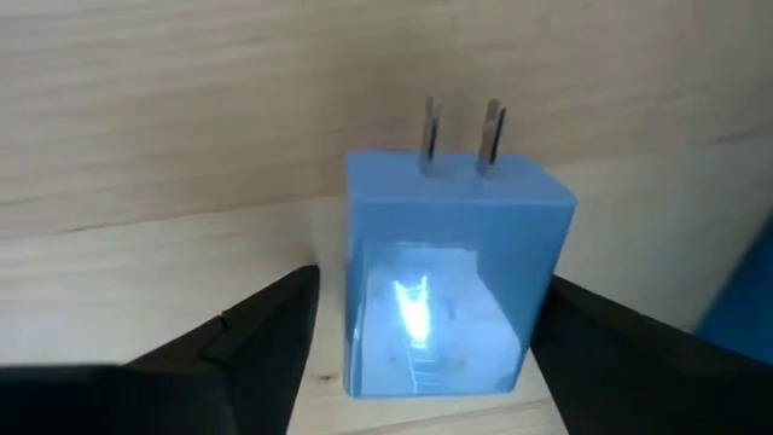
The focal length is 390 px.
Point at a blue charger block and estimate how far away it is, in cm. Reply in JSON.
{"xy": [457, 233], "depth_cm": 7.7}
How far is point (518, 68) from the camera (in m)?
0.089
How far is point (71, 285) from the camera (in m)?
0.103
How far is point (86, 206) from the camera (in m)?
0.093
